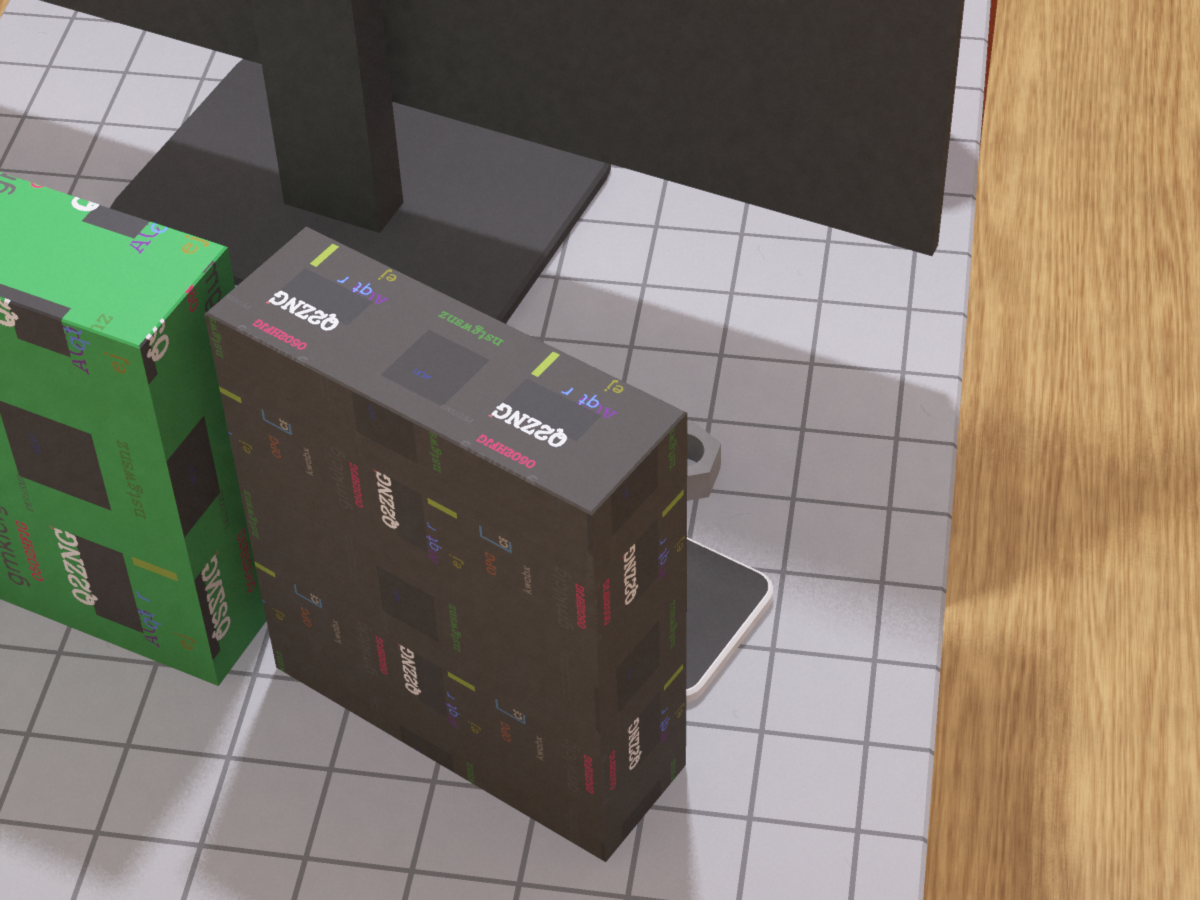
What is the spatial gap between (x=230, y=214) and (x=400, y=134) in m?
0.102

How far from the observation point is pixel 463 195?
1208mm

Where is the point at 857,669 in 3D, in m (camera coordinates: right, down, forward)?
(0.109, 0.093, 1.011)

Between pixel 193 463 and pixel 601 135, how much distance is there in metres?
0.287

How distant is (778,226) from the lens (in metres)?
1.201

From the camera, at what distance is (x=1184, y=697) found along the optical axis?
2.001 meters

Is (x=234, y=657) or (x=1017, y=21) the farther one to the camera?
(x=1017, y=21)

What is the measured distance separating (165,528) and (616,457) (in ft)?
0.730

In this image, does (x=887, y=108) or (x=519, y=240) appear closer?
(x=887, y=108)

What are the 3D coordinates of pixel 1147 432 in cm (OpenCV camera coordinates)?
(50.5, -1.6, 220.7)

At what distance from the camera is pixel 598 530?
805 mm

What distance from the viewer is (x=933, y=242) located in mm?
1070

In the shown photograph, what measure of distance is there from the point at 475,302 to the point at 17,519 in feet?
0.865

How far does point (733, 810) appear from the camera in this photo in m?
0.964

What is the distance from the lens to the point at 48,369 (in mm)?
902

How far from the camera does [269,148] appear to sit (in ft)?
4.057

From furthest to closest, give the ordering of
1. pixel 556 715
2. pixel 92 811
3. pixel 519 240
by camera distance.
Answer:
pixel 519 240 → pixel 92 811 → pixel 556 715
